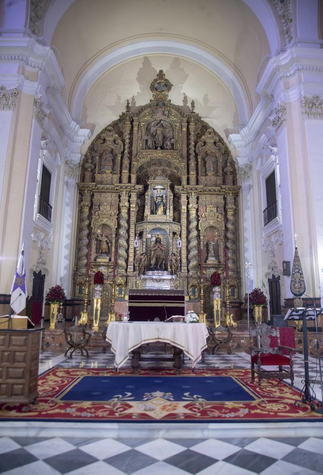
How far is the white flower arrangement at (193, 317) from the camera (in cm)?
650.0
